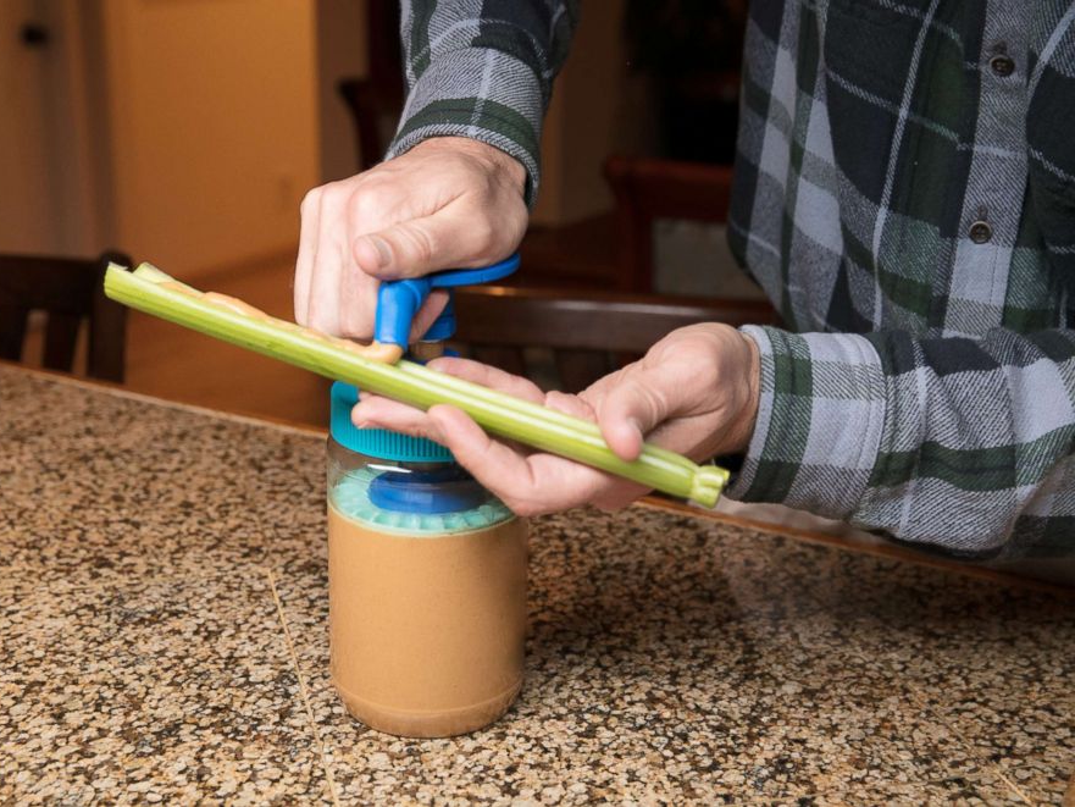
| dist the peanut butter jar at column 420, row 584 to the shirt cuff at column 814, row 423 | 8 inches |
| the peanut butter jar at column 420, row 584 long side | 7 inches |
| the peanut butter jar at column 420, row 584 width across | 4 inches |
| the peanut butter jar at column 420, row 584 observed depth | 37 inches |
